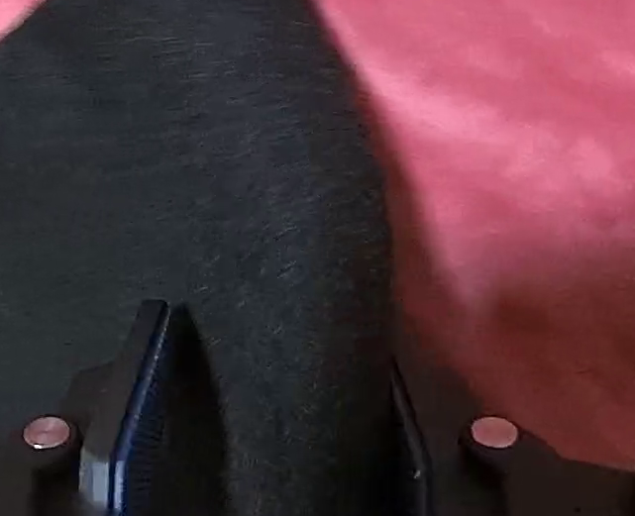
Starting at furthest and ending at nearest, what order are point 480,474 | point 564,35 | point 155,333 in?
point 564,35
point 155,333
point 480,474

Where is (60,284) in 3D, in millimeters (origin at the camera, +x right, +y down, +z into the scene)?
(-65, 8, 148)

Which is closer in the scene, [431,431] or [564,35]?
[431,431]

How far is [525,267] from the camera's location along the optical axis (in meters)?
0.129

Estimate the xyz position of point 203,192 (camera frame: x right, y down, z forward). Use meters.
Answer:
(-0.025, -0.014, 0.133)

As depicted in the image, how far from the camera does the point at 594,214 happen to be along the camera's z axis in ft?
0.409

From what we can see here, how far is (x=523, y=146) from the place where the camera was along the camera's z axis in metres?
0.135

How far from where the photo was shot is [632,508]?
7.3cm

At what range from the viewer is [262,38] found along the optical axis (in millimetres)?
143

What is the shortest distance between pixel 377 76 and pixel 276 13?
0.031 meters

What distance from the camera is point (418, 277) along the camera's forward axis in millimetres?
139

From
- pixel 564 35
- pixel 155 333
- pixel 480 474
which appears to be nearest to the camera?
pixel 480 474

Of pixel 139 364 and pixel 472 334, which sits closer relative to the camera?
pixel 139 364

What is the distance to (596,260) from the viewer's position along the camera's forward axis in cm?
12.3

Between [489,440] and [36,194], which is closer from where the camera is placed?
[489,440]

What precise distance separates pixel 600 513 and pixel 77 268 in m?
0.126

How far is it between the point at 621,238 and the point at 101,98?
0.436 ft

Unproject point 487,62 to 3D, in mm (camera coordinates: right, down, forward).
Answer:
(43, -47, 142)

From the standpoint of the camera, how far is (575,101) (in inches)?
5.19

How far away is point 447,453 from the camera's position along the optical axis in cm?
8.4

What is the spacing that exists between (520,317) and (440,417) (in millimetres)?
46

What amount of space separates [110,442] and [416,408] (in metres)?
0.045
